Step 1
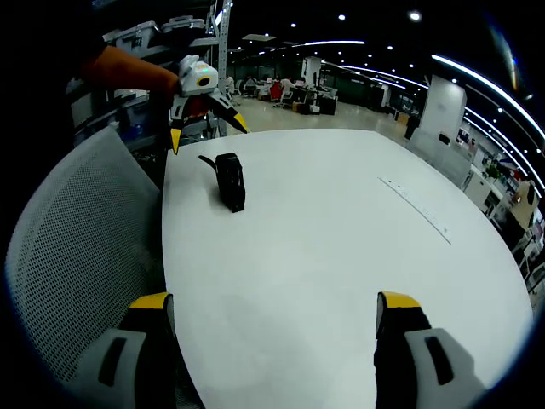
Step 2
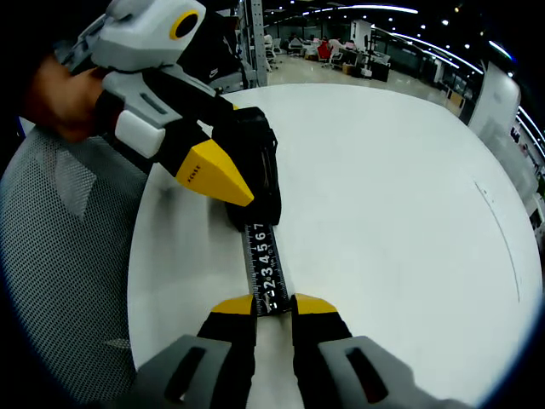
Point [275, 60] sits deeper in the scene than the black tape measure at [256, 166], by 3.7 m.
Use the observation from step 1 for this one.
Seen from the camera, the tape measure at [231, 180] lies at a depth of 0.3 m.
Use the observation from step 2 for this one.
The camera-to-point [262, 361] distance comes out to 0.1 m.
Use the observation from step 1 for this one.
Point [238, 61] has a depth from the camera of 4.5 m.
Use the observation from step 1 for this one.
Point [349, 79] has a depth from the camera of 4.7 m.
